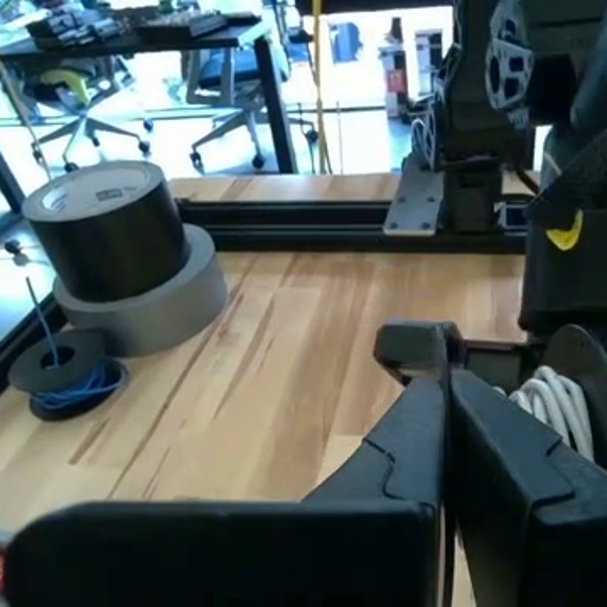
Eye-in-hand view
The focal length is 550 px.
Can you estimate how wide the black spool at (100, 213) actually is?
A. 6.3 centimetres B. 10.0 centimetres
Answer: B. 10.0 centimetres
